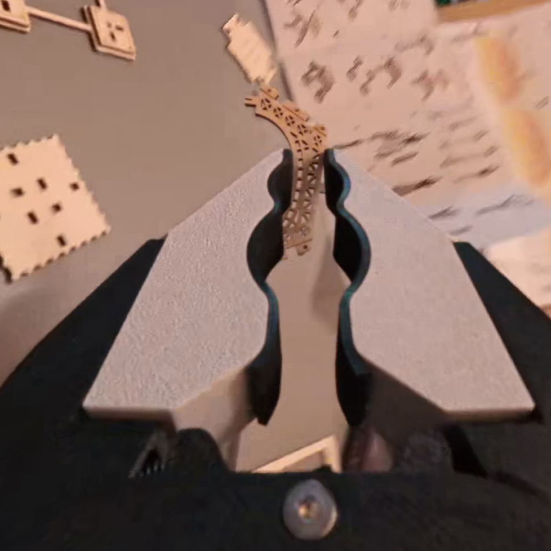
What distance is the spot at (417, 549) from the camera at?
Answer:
5.2 centimetres.
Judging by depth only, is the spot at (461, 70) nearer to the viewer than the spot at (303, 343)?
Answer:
No.
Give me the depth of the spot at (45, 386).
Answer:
7.3 centimetres.
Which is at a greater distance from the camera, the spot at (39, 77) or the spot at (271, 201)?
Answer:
The spot at (39, 77).
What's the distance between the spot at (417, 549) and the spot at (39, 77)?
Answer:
22.0 centimetres.
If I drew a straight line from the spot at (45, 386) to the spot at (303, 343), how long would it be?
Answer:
24.6 centimetres.
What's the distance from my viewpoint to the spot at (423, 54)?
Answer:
38.8 centimetres.
